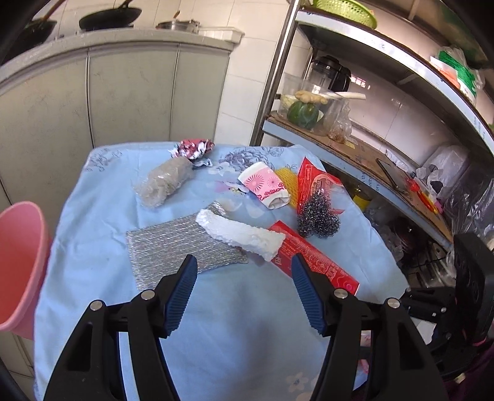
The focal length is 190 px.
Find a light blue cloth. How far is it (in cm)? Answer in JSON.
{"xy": [244, 341], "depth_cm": 14.7}
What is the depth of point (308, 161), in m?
0.297
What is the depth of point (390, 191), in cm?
44.8
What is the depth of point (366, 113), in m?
0.663
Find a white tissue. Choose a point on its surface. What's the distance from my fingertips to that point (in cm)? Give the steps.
Where the fingertips would meet: pixel (245, 258), depth: about 13.1 cm
White tissue: pixel (265, 242), depth: about 20.2 cm
Forward = object depth - fingertip depth = 20.2 - 13.1 = 7.1 cm
Right of the fingertips: about 2.1 cm
Down from the fingertips: about 0.1 cm
Total distance = sqrt(forward^2 + right^2 + down^2) = sqrt(7.1^2 + 2.1^2 + 0.1^2) = 7.4 cm
